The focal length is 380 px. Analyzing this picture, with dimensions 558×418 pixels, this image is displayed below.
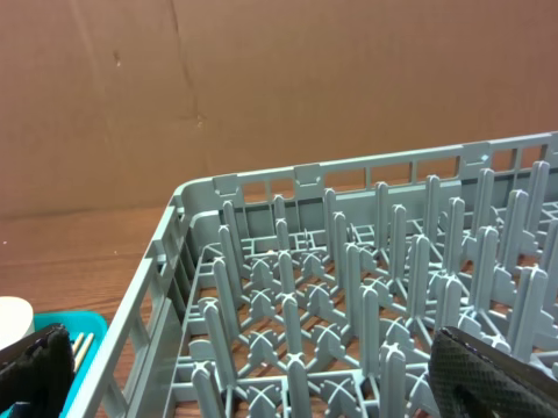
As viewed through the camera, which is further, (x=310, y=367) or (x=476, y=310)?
(x=476, y=310)

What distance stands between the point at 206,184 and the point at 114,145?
25.4 cm

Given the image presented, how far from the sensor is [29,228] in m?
0.616

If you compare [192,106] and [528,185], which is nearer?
[528,185]

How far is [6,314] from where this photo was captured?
31.1 cm

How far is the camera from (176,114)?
0.570 meters

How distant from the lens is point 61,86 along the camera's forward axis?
1.808ft

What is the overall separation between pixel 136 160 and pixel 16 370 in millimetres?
576

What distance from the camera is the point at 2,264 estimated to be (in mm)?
516

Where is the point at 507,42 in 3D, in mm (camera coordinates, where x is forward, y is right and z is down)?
(528, 307, -225)

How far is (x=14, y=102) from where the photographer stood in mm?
562

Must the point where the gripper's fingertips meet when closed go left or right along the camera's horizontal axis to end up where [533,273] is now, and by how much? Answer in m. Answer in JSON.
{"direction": "right", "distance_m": 0.161}

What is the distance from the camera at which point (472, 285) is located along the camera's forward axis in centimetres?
34.1

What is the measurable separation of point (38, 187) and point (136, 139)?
0.691 ft

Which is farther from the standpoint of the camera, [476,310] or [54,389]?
[476,310]

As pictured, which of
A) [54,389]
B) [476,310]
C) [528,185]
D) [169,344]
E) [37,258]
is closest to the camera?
[54,389]

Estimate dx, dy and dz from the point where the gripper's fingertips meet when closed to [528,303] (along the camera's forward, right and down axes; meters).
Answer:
(0.156, 0.166, 0.026)

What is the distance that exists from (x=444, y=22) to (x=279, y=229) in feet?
1.178

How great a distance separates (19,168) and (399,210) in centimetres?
61.7

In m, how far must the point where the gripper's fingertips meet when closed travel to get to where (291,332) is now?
0.165

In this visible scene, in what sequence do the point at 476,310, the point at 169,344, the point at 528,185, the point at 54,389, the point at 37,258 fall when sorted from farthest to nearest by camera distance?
the point at 37,258, the point at 528,185, the point at 476,310, the point at 169,344, the point at 54,389

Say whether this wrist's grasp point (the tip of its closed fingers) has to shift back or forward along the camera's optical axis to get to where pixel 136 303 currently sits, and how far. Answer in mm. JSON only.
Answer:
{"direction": "forward", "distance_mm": 157}

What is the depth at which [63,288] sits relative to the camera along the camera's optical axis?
44.6 centimetres

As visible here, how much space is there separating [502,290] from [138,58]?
20.94 inches

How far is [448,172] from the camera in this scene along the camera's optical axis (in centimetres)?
54.1

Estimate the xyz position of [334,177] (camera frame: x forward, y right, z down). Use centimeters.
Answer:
(59.0, 8.4, -4.9)

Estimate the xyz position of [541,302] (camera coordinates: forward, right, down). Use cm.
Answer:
(24.9, 16.4, 5.9)
